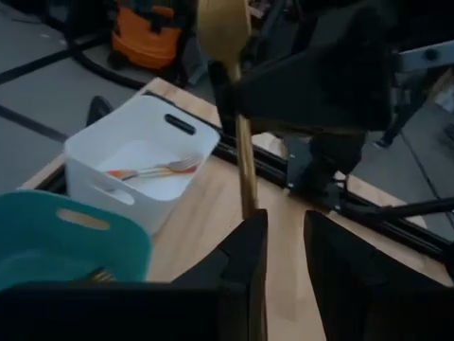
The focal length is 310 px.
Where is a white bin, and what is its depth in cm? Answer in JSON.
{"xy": [135, 138], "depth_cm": 49.6}
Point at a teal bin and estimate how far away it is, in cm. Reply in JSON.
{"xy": [49, 238], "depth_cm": 31.2}
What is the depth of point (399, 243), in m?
0.66
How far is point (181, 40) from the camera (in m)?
2.38
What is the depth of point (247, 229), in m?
0.09
